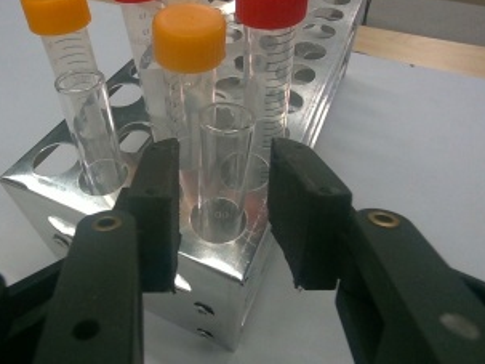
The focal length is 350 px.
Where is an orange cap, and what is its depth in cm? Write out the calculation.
Location: (55, 7)
Edges: (26, 15), (85, 1)
Size in pixels = sqrt((85 - 26)**2 + (15 - 1)**2) = 61 px
True size ~ 2.0 cm
Depth = focal length * true size / size in pixels = 350 * 2.0 / 61 = 11.5 cm
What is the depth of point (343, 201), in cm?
7.3
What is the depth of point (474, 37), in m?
1.636
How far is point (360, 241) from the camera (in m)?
0.067
